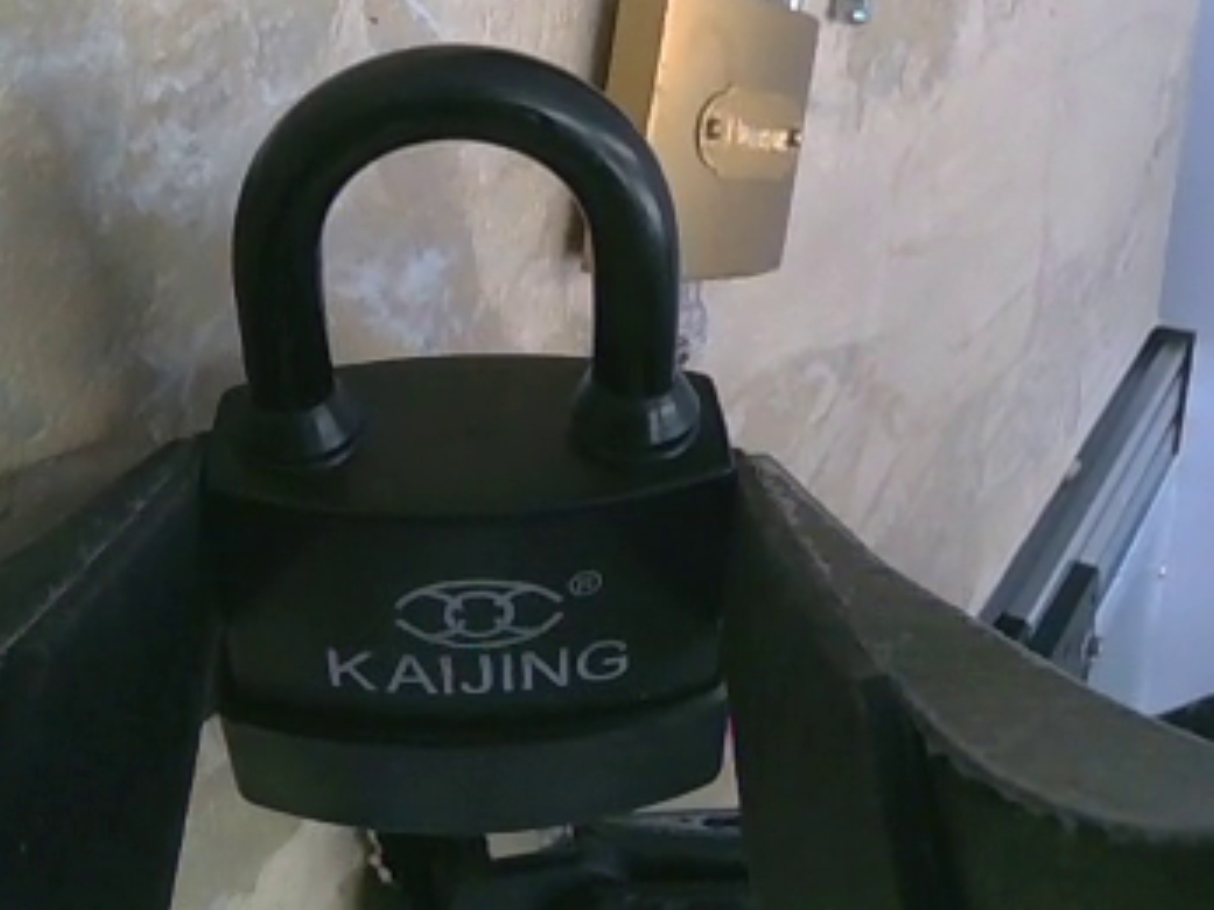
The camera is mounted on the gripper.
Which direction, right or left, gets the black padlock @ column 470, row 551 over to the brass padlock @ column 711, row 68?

Right

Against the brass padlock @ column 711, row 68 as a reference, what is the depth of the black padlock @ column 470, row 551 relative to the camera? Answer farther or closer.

Closer

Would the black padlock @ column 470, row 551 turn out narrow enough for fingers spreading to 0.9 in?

No

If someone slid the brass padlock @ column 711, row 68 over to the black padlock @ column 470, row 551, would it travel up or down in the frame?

Down

